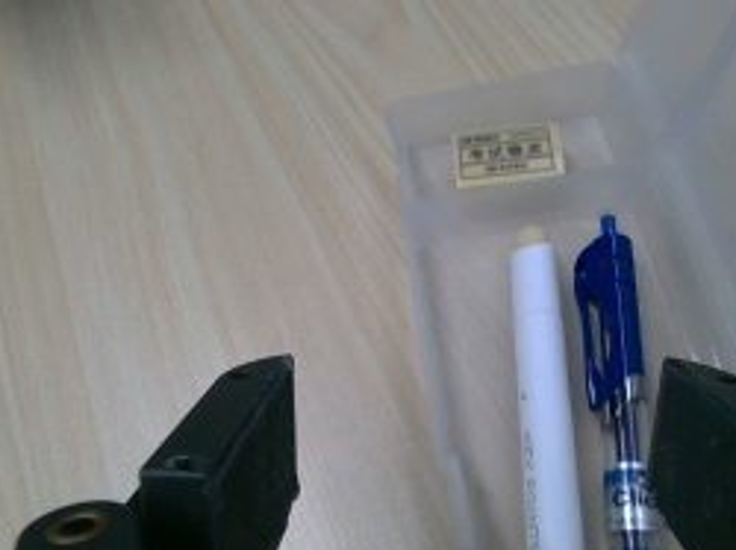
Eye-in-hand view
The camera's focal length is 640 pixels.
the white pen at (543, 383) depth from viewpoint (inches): 6
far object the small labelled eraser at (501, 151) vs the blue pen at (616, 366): small labelled eraser
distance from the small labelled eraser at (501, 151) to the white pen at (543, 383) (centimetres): 8
